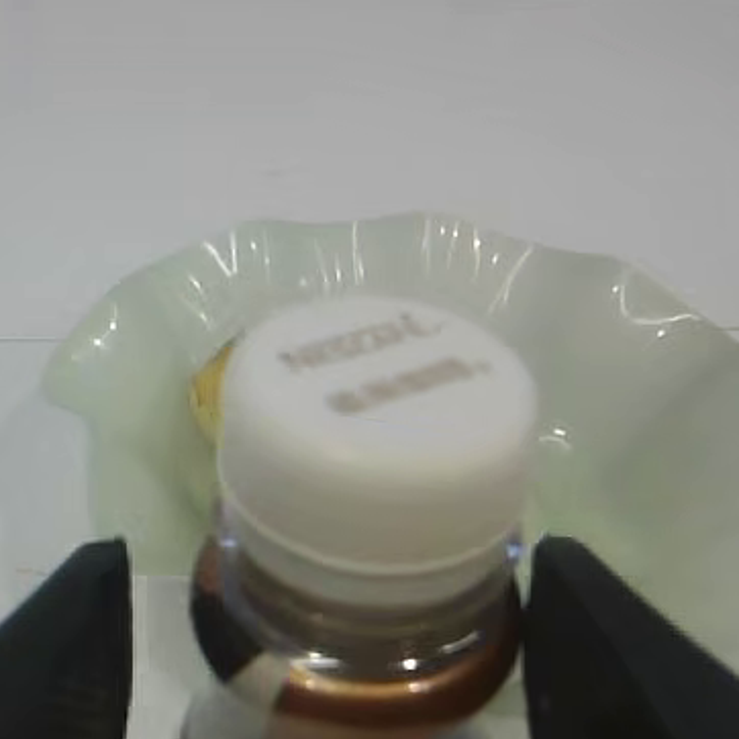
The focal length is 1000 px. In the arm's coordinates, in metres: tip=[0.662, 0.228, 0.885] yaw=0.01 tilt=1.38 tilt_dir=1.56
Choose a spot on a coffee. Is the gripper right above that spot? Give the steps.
Coffee: at (374, 441)
Spot straight below the gripper: (331, 612)
Error right in the picture ≈ 0.000 m
Error up in the picture ≈ -0.013 m (measured in the arm's xy plane; from this camera angle, the point appears above the landing spot)
Picture right, in the arm's axes = (cos(yaw), sin(yaw)) = (cos(0.01), sin(0.01)) = (1.000, 0.010)
Picture up, in the arm's axes = (-sin(yaw), cos(yaw)) = (-0.010, 1.000)
Move = error right × picture right + error up × picture up = 0.000 × (1.000, 0.010) + (-0.013) × (-0.010, 1.000) = (0.000, -0.013) m
New position = tip + move = (0.662, 0.228) + (0.000, -0.013) = (0.662, 0.215) m
Distance to move = √(0.000² + (-0.013)²) = 0.013 m
Lined up (within 0.02 m)? 0.013 < 0.02, so yes
